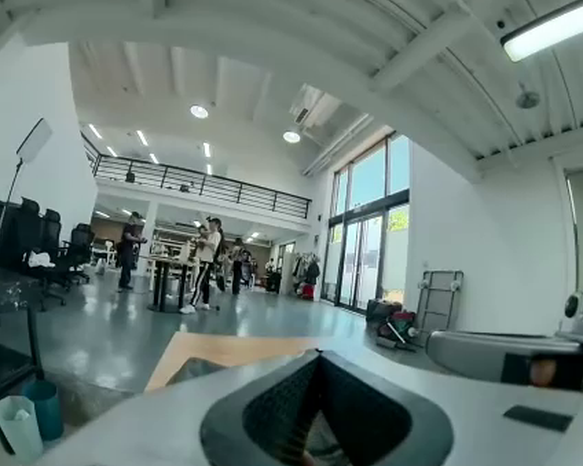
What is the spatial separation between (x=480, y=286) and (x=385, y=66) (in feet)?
9.01

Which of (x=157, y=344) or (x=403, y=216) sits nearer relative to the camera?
(x=157, y=344)

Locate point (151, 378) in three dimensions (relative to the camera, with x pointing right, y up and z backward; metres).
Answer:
(-0.452, -0.444, -0.506)

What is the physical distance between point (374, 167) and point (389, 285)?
10.344 ft

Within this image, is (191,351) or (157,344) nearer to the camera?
(191,351)

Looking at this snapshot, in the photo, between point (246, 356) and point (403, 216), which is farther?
point (403, 216)

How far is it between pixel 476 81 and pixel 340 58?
4.116ft

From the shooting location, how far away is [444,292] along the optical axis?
7.934ft

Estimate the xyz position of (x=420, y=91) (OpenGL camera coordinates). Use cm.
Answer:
(119.4, 140.4, -157.6)

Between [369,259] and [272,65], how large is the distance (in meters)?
4.38

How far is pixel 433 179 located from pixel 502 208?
1.34 metres

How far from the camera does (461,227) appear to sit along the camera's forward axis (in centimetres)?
243.3

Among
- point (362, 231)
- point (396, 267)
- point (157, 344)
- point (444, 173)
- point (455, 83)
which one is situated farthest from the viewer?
point (362, 231)

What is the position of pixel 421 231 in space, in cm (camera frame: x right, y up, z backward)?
(220.9, 4.8, -313.3)

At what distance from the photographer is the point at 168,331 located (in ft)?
6.91

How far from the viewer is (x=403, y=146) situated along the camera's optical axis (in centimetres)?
428.8

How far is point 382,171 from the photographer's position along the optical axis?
4.83 m

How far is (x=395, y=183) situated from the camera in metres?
4.37

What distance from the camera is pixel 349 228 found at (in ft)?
18.91

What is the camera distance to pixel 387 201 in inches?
173.66

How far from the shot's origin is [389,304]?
322.1 centimetres

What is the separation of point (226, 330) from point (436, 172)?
413.7cm

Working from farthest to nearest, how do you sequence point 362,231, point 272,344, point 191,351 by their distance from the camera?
point 362,231
point 272,344
point 191,351
